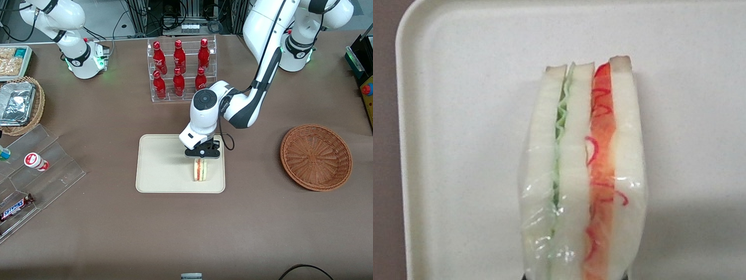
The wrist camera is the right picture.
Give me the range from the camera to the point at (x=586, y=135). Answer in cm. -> 14.7
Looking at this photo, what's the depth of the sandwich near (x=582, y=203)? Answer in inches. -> 5.2
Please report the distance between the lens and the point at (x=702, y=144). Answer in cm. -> 21.9
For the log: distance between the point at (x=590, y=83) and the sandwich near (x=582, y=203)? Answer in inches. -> 2.3
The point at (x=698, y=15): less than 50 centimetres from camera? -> yep
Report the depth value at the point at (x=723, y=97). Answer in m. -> 0.218
